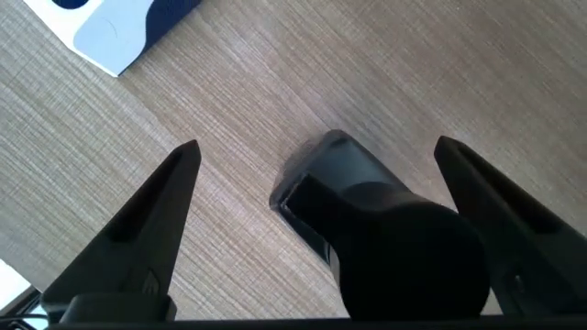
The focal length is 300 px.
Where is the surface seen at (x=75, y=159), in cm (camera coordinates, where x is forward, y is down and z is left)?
(19.7, -0.2, 14.4)

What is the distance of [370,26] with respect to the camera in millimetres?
205

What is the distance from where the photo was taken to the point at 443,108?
0.209 metres

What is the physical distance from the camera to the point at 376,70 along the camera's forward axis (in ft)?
0.676

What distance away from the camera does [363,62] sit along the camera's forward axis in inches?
8.09

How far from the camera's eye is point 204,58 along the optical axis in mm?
201

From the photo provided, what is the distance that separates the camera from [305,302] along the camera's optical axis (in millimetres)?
209

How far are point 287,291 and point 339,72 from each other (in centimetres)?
15.5

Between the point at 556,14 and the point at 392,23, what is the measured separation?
11.6cm

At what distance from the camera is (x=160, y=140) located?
200 millimetres

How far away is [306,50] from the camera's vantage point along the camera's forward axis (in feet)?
0.669

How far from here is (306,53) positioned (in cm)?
20.4

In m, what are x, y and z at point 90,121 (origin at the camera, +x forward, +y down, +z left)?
(0.197, -0.028, 0.134)

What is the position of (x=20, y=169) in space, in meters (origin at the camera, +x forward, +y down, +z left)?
(0.195, 0.004, 0.178)

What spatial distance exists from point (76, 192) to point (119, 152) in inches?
1.53

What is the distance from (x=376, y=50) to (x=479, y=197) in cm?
14.2

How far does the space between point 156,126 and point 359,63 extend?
0.143 metres

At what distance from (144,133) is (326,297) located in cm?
16.8
